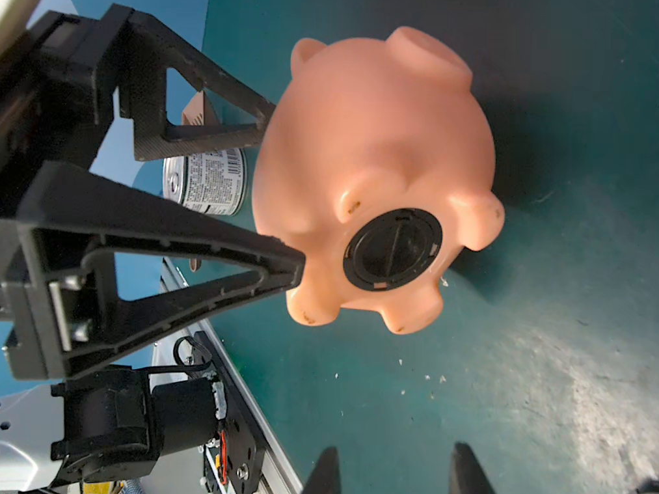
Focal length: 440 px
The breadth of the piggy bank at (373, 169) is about 10.0 cm.
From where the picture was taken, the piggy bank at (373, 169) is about 15.6 cm away.
